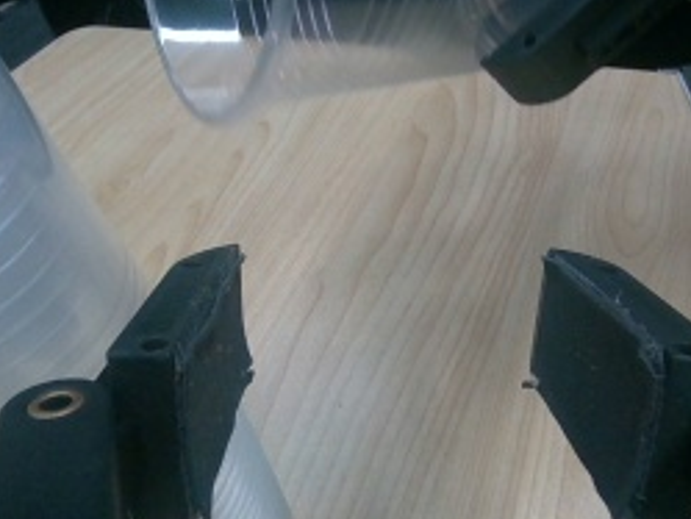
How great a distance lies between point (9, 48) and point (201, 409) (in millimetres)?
2317

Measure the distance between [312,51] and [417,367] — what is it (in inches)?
6.64

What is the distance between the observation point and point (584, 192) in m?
0.312

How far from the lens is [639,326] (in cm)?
7.6

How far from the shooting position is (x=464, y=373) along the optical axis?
0.244 metres

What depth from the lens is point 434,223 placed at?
12.11 inches

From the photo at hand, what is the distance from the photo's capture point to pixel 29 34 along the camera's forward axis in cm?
203.5

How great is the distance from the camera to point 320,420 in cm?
23.6

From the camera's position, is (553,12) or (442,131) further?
(442,131)

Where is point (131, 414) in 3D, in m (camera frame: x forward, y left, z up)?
(0.070, 0.025, -0.018)

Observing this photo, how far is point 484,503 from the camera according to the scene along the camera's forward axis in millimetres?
206

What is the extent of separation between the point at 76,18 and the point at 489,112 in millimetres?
1292

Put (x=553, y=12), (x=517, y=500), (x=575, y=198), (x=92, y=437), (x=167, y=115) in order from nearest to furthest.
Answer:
(x=92, y=437) → (x=553, y=12) → (x=517, y=500) → (x=575, y=198) → (x=167, y=115)

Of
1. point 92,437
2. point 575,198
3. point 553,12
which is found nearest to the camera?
point 92,437

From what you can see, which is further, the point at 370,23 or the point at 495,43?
the point at 495,43

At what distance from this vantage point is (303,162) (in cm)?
35.7

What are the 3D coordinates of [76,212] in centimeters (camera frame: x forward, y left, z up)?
(10.3, 4.6, 0.8)

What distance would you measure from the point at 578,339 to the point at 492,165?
0.259 metres

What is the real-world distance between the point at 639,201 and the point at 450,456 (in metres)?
0.170

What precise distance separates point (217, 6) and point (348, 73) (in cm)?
4.1

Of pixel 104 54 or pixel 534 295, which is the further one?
pixel 104 54

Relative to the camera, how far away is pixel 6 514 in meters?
0.051

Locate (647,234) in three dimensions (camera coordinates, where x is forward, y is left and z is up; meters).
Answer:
(0.286, -0.143, 0.012)
